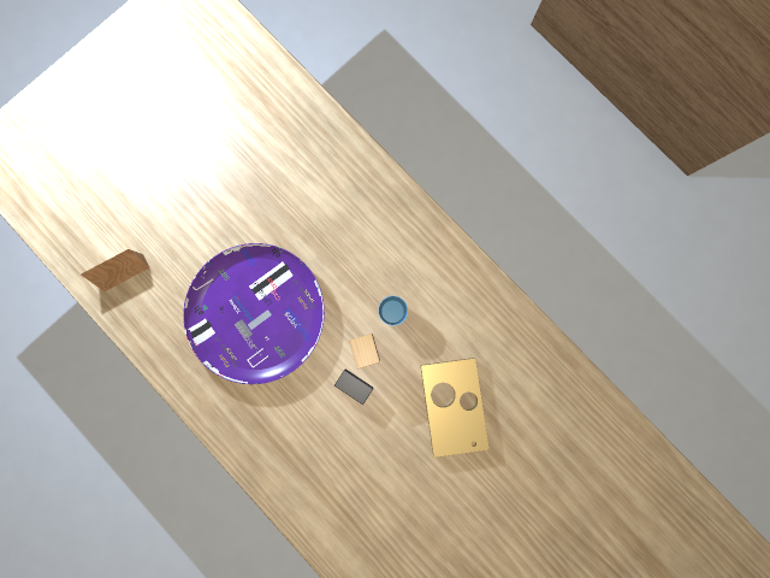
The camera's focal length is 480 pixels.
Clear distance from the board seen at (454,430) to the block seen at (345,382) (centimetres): 9
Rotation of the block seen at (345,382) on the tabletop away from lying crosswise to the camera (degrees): 33
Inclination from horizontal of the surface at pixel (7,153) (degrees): 0
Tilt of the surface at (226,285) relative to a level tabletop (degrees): 0
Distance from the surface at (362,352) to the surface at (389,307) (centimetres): 11
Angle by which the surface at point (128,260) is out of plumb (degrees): 29
